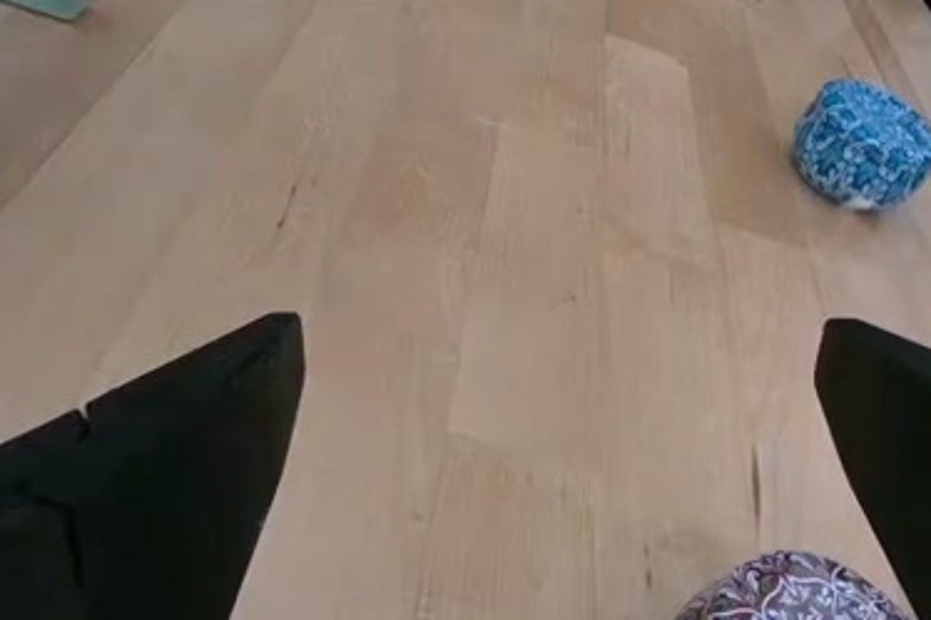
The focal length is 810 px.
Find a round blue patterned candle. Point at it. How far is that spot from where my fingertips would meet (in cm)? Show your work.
Where the fingertips would meet: at (557, 350), depth ≈ 11.0 cm
Round blue patterned candle: at (870, 148), depth ≈ 36.4 cm
Forward = object depth - fingertip depth = 36.4 - 11.0 = 25.4 cm
Right of the fingertips ≈ 16.5 cm
Down from the fingertips ≈ -4.7 cm
Total distance = √(forward² + right² + down²) = √(25.4² + 16.5² + (-4.7)²) = 30.7 cm
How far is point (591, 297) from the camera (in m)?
0.29
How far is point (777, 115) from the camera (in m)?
0.44
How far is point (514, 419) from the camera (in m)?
0.24
